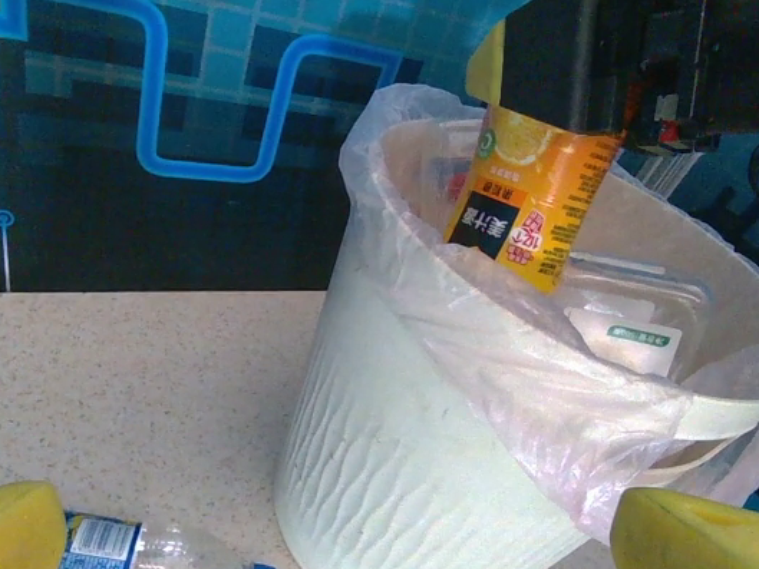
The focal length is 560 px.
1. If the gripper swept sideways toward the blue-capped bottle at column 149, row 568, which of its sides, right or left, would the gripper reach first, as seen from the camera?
Right.
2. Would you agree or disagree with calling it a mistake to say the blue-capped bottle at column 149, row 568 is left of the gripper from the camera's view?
Disagree.
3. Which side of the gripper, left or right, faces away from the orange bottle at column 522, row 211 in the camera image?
Left.
